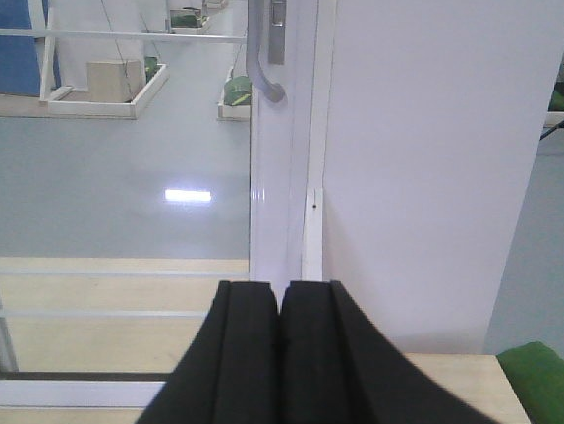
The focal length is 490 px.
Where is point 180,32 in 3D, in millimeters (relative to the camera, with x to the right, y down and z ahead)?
(-165, -290, 779)

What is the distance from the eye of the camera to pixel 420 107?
2.974ft

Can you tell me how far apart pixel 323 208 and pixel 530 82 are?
17.34 inches

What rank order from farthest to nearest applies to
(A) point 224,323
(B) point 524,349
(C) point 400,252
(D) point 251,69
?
1. (B) point 524,349
2. (C) point 400,252
3. (D) point 251,69
4. (A) point 224,323

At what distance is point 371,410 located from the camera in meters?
0.07

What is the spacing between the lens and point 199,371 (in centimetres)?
8.2

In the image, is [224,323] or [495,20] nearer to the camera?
[224,323]

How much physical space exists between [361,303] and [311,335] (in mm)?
1032

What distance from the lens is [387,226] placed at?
39.87 inches

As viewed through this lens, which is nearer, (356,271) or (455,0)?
(455,0)

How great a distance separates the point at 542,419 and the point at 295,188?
886 mm

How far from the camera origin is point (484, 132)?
93.0 centimetres

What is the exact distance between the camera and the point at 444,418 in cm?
6.8

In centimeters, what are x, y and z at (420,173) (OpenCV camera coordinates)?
(27.0, -7.6, 96.4)

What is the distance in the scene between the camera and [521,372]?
4.551 ft

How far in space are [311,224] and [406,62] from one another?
351 mm

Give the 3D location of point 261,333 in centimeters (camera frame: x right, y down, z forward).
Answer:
(-0.4, 2.2, 9.1)

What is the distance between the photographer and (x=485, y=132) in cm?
93.0

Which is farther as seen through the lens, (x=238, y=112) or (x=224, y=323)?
(x=238, y=112)

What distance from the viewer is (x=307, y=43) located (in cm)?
85.4

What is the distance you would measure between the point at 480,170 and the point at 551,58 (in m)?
0.23

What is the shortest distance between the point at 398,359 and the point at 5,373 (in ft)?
4.48

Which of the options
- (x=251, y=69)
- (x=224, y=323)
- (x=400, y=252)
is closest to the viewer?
(x=224, y=323)
